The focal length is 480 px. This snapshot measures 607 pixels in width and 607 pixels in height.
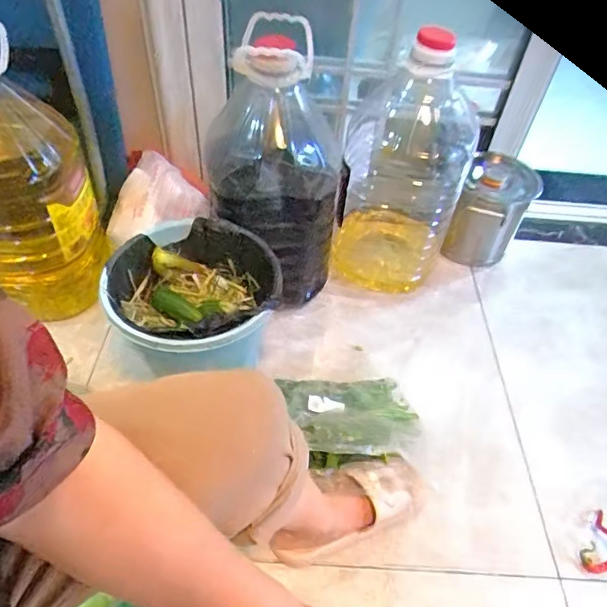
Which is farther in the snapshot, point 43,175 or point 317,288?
point 317,288

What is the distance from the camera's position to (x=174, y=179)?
108.3cm

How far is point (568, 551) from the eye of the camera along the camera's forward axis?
2.434 feet

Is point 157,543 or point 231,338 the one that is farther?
point 231,338

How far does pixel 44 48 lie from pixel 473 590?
1.204 meters

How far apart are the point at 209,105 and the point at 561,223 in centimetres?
94.0

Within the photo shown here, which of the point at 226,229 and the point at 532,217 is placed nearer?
the point at 226,229

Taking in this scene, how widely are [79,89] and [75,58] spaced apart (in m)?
0.058

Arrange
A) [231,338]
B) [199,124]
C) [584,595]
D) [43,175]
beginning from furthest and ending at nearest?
1. [199,124]
2. [43,175]
3. [584,595]
4. [231,338]

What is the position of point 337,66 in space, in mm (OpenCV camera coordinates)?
(73, -510, 1034)

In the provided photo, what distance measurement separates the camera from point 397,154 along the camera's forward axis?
0.909 metres

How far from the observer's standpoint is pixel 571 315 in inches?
41.80

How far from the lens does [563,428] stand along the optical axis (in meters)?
0.898

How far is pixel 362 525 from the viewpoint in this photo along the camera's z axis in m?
0.691

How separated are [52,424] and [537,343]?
3.223 feet

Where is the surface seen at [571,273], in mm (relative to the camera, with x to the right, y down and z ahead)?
(631, -71, 1134)

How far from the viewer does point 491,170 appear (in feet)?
3.634

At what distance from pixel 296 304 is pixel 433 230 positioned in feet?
1.046

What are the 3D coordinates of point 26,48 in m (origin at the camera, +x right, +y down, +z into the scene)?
(-0.537, -0.495, 0.935)

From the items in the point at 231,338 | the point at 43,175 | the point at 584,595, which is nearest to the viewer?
the point at 231,338

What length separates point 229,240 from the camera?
31.46 inches

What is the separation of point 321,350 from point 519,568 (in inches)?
19.24

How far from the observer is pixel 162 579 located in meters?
0.309
